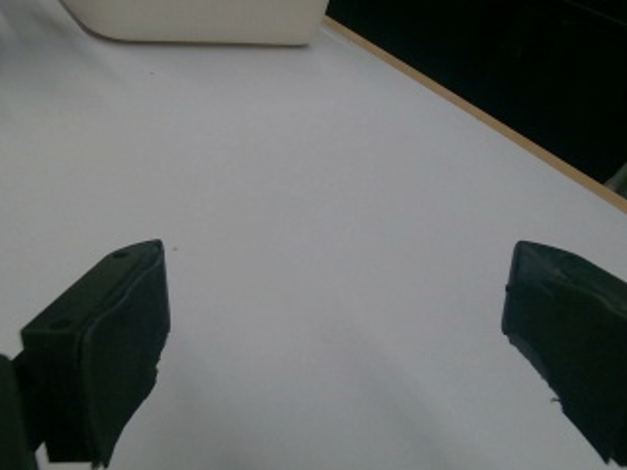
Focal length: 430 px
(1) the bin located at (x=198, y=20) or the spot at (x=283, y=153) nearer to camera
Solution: the spot at (x=283, y=153)
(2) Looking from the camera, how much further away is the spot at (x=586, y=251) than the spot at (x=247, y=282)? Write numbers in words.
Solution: eleven centimetres
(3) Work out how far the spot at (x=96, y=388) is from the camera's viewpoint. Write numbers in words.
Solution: six centimetres
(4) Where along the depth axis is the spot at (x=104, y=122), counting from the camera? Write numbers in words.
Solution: twenty-five centimetres
